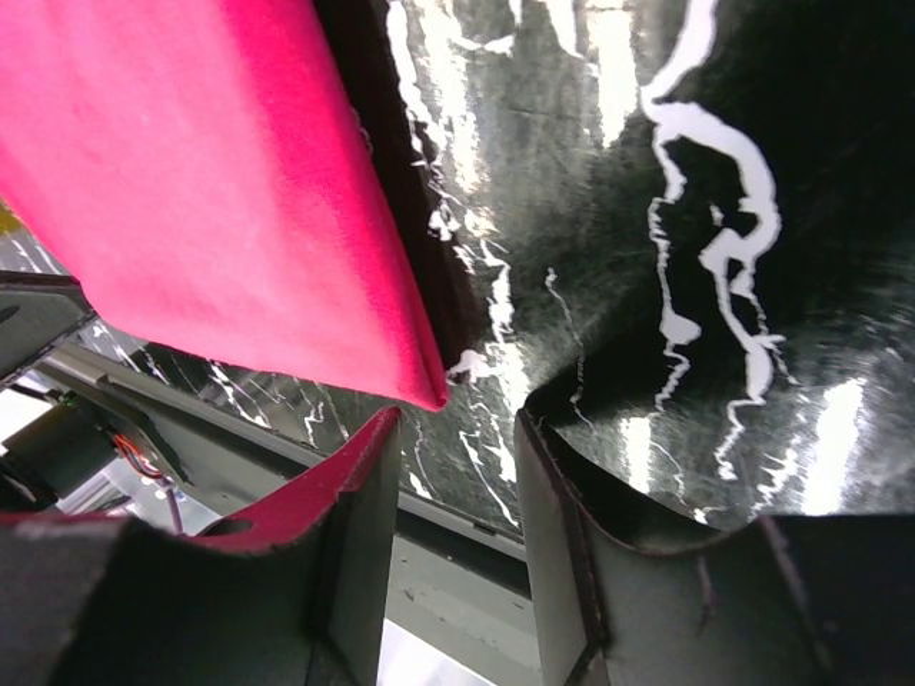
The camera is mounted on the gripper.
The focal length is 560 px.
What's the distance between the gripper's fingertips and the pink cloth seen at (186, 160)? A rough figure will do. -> 10 centimetres
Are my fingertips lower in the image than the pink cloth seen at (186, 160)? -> yes
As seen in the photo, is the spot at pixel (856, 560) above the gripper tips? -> no
